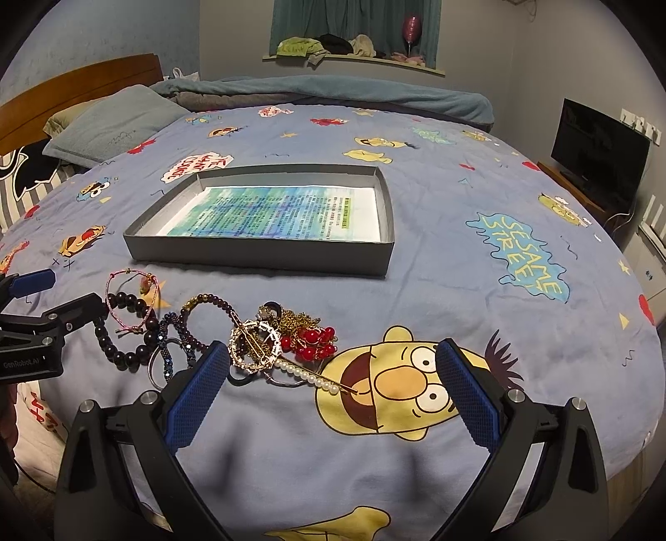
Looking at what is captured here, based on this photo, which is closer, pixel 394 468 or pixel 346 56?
pixel 394 468

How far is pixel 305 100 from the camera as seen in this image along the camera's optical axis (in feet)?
3.330

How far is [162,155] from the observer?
53.6 cm

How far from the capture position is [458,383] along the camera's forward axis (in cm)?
8.2

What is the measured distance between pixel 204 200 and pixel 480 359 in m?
0.397

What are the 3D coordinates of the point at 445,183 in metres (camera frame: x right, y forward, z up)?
(0.202, 0.395, 0.157)

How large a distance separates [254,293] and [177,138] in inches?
30.24

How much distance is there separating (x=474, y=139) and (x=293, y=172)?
75.8 centimetres

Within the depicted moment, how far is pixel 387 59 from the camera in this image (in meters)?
1.603

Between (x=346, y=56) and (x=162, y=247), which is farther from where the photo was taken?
(x=346, y=56)

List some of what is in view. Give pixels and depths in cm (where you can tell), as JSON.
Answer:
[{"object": "black flat television", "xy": [600, 150]}, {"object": "grey pillow", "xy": [112, 121]}, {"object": "blue cartoon-print bedspread", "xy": [437, 199], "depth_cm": 34.2}, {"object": "brown wooden headboard", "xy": [79, 83]}]

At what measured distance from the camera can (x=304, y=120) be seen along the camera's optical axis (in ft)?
2.450

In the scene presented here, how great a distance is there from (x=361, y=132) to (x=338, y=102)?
0.561 meters

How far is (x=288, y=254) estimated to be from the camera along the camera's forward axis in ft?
0.703

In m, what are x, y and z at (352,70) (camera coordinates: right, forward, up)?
(0.199, 1.707, 1.760)

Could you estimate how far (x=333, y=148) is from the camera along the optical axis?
0.509 m

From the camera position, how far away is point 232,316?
193mm

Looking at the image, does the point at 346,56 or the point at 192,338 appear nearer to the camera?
the point at 192,338
